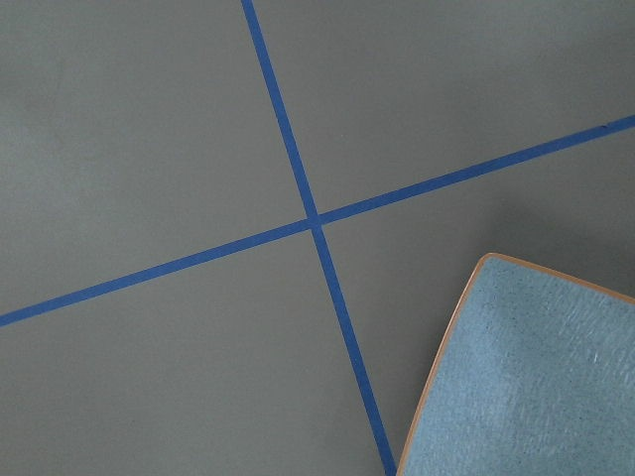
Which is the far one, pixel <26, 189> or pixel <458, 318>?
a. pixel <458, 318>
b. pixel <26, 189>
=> b
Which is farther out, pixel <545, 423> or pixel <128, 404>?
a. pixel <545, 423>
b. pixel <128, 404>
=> b
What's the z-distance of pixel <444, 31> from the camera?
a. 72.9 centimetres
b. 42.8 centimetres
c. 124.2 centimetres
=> b
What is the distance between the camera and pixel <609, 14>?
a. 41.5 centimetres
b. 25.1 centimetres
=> a
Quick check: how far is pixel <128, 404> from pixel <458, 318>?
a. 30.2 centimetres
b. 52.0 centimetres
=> a
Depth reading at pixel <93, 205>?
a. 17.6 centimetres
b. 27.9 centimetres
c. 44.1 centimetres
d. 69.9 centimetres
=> c
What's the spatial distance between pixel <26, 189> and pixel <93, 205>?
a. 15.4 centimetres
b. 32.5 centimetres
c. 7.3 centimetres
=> c
